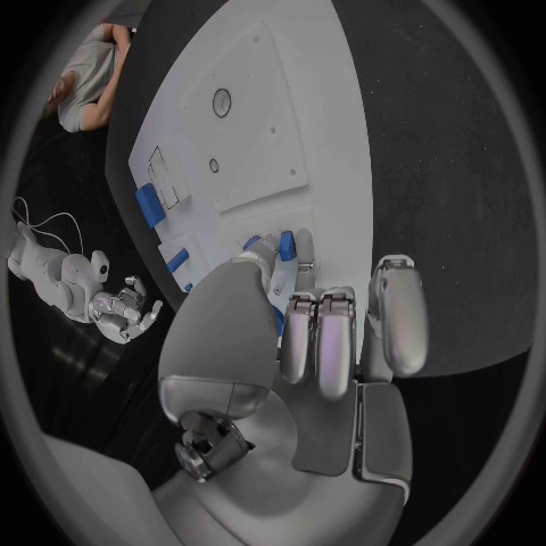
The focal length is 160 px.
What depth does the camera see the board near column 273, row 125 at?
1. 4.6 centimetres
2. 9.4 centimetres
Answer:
2
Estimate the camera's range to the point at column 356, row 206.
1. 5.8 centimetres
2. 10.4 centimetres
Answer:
2
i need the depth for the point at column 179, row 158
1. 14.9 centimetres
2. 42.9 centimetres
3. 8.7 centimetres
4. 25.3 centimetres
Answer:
1
